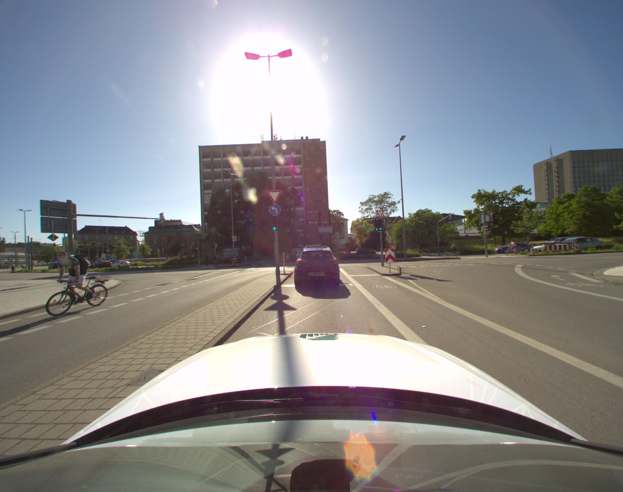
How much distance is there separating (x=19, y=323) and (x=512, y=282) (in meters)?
15.0

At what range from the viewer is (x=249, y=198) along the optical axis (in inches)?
1937

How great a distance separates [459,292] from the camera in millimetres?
7283

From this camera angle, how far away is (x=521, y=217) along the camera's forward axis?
3937 cm

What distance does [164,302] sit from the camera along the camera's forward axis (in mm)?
7253

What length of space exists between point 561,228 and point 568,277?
5014 cm

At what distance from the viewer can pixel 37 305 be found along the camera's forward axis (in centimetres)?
762

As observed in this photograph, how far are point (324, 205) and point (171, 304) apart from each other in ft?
242

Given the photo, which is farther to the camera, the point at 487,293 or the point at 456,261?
the point at 456,261

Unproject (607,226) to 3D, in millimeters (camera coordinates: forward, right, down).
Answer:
(43394, 54307, -3358)

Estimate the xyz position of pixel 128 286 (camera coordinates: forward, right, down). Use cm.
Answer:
(1272, -1023, 224)

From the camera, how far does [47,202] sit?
17.2 m

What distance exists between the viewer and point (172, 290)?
9797mm

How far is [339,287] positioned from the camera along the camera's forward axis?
28.6ft

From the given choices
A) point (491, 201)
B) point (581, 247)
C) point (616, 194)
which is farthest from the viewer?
point (616, 194)

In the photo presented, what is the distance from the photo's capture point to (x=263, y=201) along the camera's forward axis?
56491mm

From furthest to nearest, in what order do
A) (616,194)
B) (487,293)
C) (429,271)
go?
(616,194), (429,271), (487,293)

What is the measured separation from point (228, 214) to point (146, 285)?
127 ft

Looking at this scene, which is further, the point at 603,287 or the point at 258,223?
the point at 258,223

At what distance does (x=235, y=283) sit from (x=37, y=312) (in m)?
5.88

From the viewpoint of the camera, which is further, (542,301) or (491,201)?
(491,201)

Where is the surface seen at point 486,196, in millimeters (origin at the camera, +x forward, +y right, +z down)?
(45351, 33209, -9287)

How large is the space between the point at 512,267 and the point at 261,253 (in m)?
56.2
